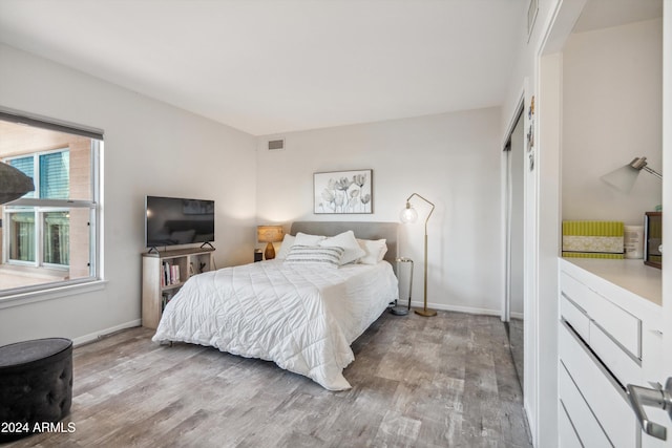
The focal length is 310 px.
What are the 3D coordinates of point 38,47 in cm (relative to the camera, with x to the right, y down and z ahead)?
(-244, -145, 252)

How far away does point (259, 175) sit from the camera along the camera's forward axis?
5234mm

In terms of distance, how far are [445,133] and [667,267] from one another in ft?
12.5

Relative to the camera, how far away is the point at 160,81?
3129mm

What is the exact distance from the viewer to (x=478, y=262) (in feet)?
12.8

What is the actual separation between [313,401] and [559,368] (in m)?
1.44

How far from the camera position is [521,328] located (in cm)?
215

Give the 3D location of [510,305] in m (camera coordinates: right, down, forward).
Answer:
(1.65, 0.77, 2.89)

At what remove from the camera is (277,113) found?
4113 mm

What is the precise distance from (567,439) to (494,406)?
0.76 meters

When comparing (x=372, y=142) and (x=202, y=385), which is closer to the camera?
(x=202, y=385)

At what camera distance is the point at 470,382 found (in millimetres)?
2283

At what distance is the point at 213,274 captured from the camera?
9.61 feet

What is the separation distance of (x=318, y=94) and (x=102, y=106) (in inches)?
87.4

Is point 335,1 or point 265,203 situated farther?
point 265,203

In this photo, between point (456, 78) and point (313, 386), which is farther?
point (456, 78)

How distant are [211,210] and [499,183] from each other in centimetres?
371

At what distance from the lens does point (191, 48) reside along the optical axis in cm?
252

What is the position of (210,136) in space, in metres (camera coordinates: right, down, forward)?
(-1.78, -1.24, 4.37)

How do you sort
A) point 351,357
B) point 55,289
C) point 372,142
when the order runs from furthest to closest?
1. point 372,142
2. point 55,289
3. point 351,357

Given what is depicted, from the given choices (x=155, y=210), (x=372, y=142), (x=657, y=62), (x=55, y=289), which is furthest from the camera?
(x=372, y=142)

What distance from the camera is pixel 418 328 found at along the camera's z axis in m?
3.40

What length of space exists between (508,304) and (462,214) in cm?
122
